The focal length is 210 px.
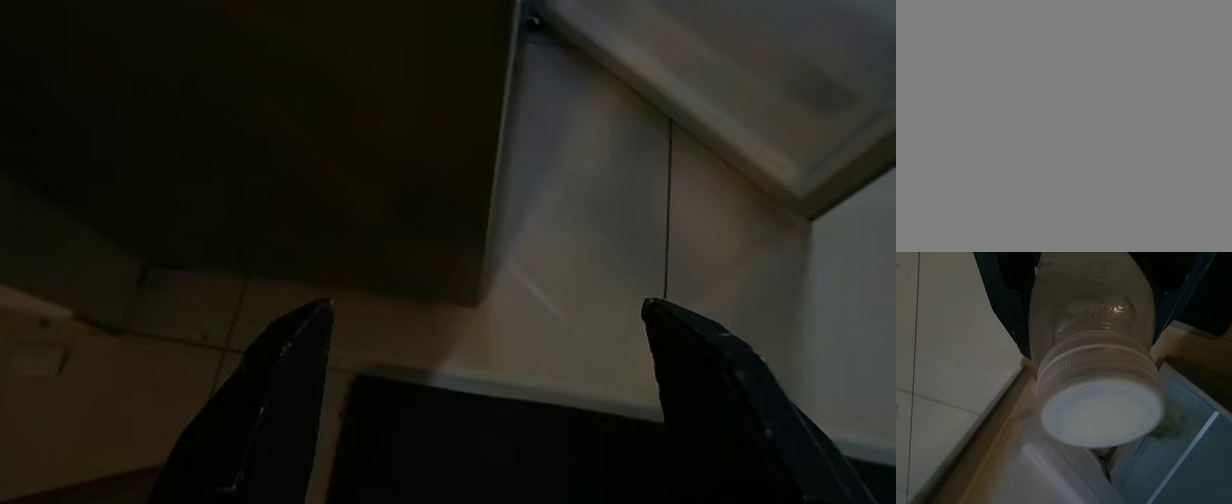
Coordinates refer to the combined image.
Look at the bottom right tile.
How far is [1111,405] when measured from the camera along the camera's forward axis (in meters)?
0.064

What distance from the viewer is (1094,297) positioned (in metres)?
0.065

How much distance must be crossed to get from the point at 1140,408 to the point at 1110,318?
0.029 m

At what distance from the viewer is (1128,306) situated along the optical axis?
6.6 cm

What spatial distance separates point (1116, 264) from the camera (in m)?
0.067

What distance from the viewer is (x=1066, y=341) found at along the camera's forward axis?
62 millimetres

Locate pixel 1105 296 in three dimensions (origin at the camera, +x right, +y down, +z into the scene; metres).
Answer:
(0.012, -0.024, 0.065)

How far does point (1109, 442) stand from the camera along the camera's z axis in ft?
0.260

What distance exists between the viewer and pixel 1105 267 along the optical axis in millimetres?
67

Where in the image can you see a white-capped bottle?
(1098, 389)

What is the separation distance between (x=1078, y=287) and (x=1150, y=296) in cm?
2.5

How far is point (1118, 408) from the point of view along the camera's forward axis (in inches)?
2.59

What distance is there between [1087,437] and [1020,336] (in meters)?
0.044

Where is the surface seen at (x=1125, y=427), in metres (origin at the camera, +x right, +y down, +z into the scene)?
(0.021, 0.018, 0.073)
